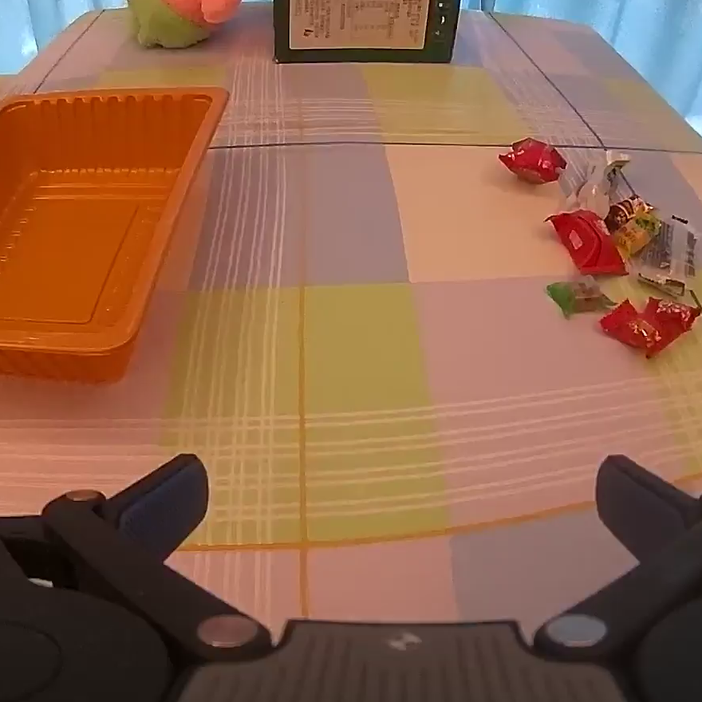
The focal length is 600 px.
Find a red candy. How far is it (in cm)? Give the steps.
Pixel: (536, 163)
Endpoints: (514, 144), (557, 179)
Size in pixels = sqrt((557 - 514)^2 + (179 - 144)^2) = 55 px
Actual size: about 4.7 cm
Distance from the camera = focal length * actual size / size in pixels = 600 * 4.7 / 55 = 51.3 cm
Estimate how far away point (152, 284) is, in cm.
28.5
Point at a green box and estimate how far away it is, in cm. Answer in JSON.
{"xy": [372, 0], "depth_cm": 58.1}
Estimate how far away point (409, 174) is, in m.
0.487
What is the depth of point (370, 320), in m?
0.374
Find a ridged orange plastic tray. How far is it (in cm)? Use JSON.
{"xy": [21, 263], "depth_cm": 37.2}
